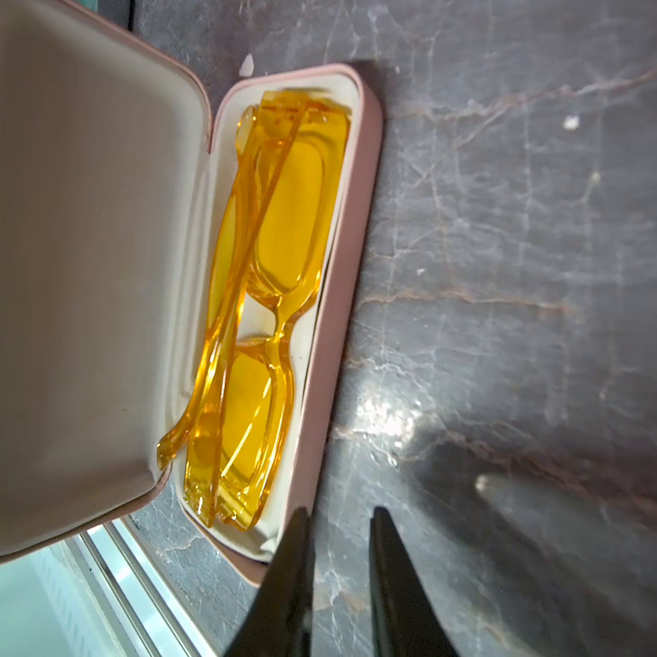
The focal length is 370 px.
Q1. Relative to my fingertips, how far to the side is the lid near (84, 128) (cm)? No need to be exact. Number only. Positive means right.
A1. -8

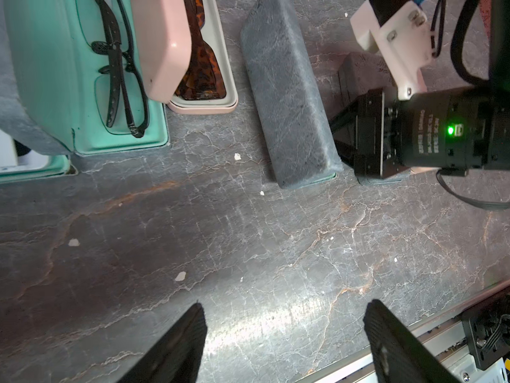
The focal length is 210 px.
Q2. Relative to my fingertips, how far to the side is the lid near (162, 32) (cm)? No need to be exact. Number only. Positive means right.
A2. -8

